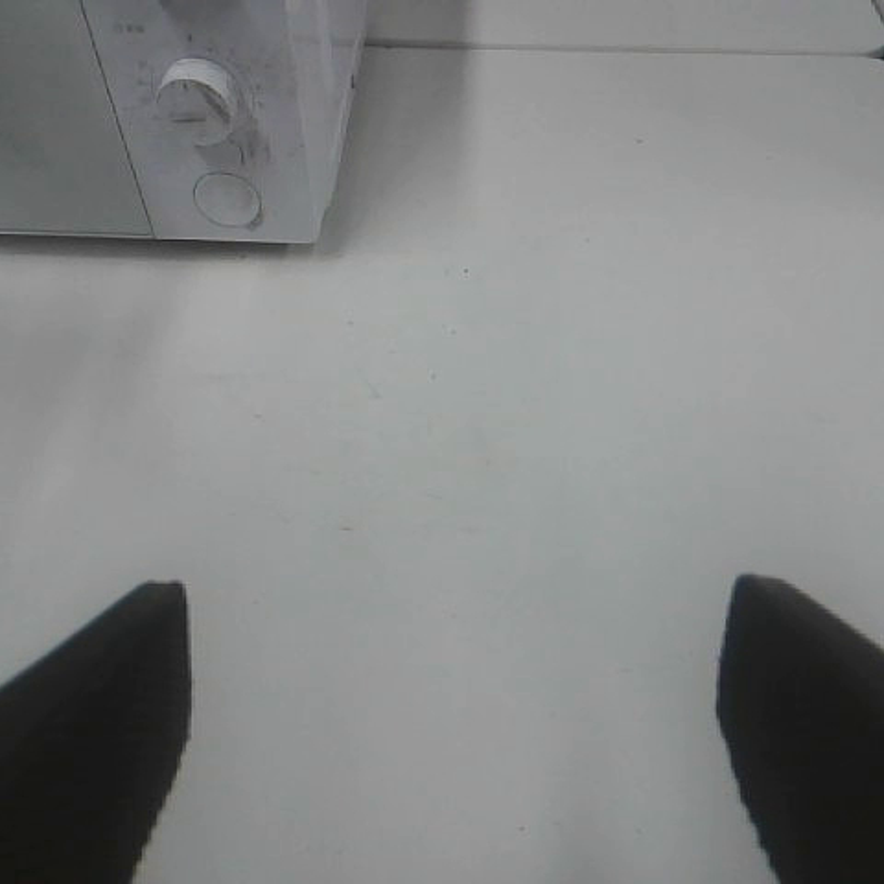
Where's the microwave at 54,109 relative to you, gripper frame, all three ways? 7.5 inches to the left, 1.8 inches up and 15.2 inches forward, gripper frame.
